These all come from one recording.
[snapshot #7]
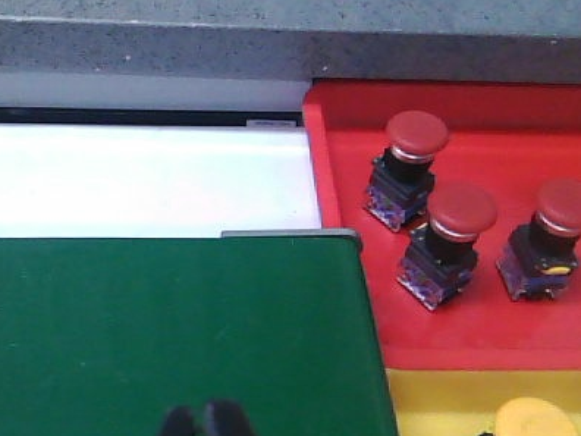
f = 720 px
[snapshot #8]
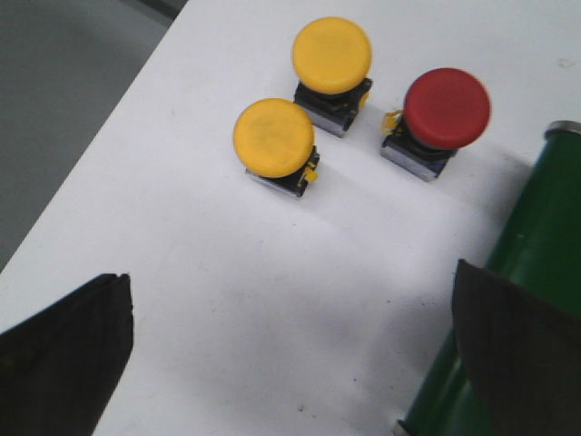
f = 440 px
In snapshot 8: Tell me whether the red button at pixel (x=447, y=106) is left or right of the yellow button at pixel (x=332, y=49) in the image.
Right
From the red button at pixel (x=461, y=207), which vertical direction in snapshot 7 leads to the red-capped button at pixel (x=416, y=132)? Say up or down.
Up
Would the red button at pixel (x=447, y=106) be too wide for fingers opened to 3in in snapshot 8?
No
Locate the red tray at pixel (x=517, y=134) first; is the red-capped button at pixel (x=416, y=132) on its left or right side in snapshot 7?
Left
